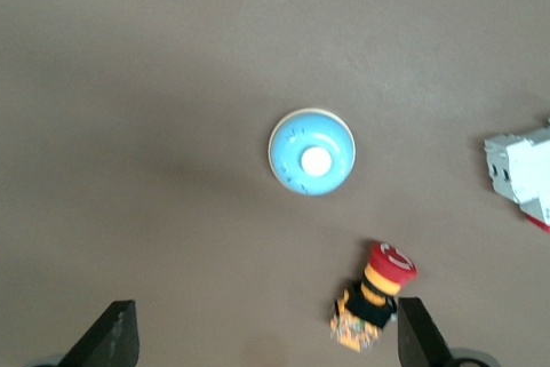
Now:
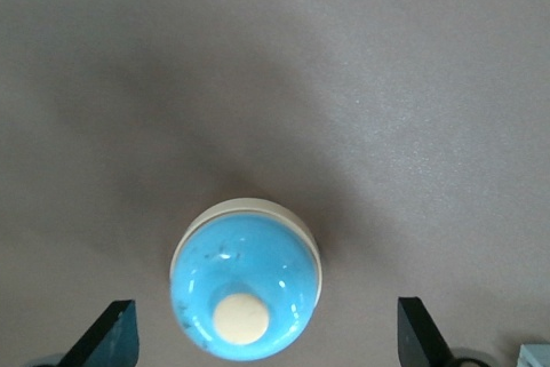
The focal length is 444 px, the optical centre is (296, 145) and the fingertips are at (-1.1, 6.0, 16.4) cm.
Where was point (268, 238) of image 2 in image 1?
[317, 122]
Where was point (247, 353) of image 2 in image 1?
[319, 186]
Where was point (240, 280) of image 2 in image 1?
[310, 143]
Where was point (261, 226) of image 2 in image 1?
[311, 117]
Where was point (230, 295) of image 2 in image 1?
[307, 150]
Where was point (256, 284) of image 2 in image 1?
[318, 143]
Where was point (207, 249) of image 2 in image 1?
[287, 135]
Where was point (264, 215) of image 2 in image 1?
[310, 112]
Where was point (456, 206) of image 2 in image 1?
[414, 71]
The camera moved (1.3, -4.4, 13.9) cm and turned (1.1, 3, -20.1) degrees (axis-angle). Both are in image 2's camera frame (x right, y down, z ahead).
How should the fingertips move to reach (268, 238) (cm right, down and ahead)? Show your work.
Same point in image 1: (317, 122)
Lens distortion: small
Without the rotation = (317, 122) rotated by (-1.1, -3, 20.1) degrees = (299, 135)
Shift in y = 135 - 238 = -103 px
Pixels from centre = 135 - 145 = -10 px
Depth = (focal length * move down - pixels from centre * move ahead) / shift = (444 * (-4.4) - (-10) * 13.9) / (-103) = (-1953.6 - (-139)) / (-103) = -1814.6 / (-103) = 17.6 cm
Right of the camera = (x - centre x) * depth / focal length = (268 - 296) * 17.6 / 444 = -1.1 cm
Down from the camera = (y - centre y) * depth / focal length = (238 - 145) * 17.6 / 444 = 3.7 cm
From the fingertips = (right, down, depth) - fingertips = (-1.1, 3.7, 17.6) - (-1.1, 6.0, 16.4) = (0.0, -2.3, 1.2) cm
Between the fingers? no
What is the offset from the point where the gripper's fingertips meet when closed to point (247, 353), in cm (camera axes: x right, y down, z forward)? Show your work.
Same point in image 1: (319, 186)
Lens distortion: small
Without the rotation = (319, 186) rotated by (-1.1, -3, 20.1) degrees = (279, 196)
Shift in y = 196 - 353 = -157 px
Pixels from centre = 196 - 145 = 51 px
Depth = (focal length * move down - pixels from centre * move ahead) / shift = (444 * (-4.4) - 51 * 13.9) / (-157) = (-1953.6 - 708.9) / (-157) = -2662.5 / (-157) = 17.0 cm
Right of the camera = (x - centre x) * depth / focal length = (247 - 296) * 17.0 / 444 = -1.9 cm
Down from the camera = (y - centre y) * depth / focal length = (353 - 145) * 17.0 / 444 = 8.0 cm
From the fingertips = (right, down, depth) - fingertips = (-1.9, 8.0, 17.0) - (-1.1, 6.0, 16.4) = (-0.8, 2.0, 0.6) cm
Between the fingers? no
